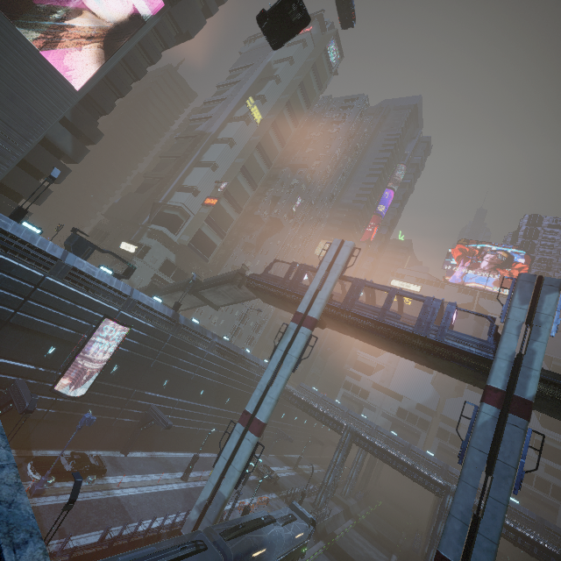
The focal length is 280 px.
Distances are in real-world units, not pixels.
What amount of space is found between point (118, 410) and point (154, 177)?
4782cm

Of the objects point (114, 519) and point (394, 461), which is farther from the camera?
point (394, 461)

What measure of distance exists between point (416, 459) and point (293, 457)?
959 inches

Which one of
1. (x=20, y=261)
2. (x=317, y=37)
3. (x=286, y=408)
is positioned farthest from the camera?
(x=317, y=37)

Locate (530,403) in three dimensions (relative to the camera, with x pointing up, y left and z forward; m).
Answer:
(-6.75, -13.72, 15.38)

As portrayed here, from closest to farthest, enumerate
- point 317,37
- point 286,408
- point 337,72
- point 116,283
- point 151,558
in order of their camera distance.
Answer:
1. point 151,558
2. point 116,283
3. point 286,408
4. point 317,37
5. point 337,72

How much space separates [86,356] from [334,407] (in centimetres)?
4875

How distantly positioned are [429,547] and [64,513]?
38322 millimetres

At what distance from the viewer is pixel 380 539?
45.1 meters

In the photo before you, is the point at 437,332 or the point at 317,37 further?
the point at 317,37

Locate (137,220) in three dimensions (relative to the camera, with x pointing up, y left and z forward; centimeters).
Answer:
(1106, 2641, 5169)

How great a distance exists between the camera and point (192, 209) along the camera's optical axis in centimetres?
4909

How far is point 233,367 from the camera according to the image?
1489 inches

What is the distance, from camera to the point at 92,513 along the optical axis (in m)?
19.0

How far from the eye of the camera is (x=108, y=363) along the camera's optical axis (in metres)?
24.6

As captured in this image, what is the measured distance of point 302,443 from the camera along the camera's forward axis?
208 ft

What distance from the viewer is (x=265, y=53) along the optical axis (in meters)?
65.4

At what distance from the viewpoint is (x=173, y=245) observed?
4969 cm

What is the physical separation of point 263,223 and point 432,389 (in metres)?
61.9

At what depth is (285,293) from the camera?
28.1 meters

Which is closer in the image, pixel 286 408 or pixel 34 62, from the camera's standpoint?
pixel 34 62

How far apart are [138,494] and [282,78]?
228ft

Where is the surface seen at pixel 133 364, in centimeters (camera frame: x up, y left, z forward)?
(-790, 1386, 2648)
